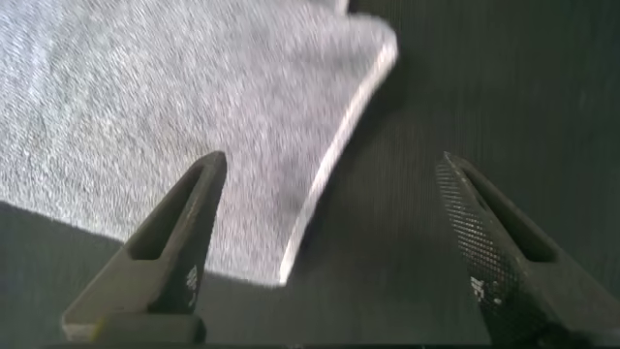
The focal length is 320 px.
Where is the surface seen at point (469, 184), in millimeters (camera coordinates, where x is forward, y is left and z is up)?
(103, -53, -2)

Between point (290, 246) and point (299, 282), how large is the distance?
2.6cm

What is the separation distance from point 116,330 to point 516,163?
18.2 centimetres

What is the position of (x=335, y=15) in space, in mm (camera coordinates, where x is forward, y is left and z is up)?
(155, -14, 81)

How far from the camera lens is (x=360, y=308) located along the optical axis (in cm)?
18.5

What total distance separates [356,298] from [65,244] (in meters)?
0.18

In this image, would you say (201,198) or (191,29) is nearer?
(201,198)

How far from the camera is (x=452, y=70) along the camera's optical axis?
15.8cm

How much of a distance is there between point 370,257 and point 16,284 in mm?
229

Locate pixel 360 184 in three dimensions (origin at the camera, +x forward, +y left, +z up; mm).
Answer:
(172, -29, -4)

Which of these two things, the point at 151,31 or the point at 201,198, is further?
the point at 151,31

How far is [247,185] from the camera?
0.558 feet

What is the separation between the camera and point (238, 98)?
16.4 centimetres

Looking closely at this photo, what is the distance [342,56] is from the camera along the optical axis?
15.8 centimetres

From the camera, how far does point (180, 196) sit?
0.10m

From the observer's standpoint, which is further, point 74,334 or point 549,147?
point 549,147

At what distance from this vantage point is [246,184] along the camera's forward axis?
0.558 feet

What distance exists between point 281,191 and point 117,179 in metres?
0.09

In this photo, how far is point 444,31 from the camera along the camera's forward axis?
0.510ft

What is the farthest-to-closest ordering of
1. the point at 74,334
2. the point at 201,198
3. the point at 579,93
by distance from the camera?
the point at 579,93, the point at 201,198, the point at 74,334

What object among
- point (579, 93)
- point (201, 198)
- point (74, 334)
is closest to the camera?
point (74, 334)

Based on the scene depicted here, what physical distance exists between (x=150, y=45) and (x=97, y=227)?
109mm

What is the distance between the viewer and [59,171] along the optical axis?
0.18m
